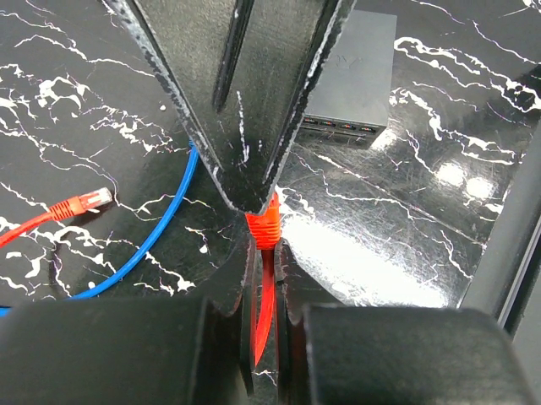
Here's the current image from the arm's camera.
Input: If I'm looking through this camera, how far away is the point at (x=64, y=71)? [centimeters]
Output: 28.5 centimeters.
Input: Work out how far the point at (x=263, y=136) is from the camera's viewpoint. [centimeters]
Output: 9.5 centimeters.
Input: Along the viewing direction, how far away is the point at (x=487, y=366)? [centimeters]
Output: 3.1 centimeters.
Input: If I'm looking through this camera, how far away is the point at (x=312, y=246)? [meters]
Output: 0.261 meters.
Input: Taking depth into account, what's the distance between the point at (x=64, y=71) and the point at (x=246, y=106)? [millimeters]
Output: 276 millimeters.
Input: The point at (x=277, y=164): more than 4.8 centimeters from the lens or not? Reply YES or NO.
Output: YES.
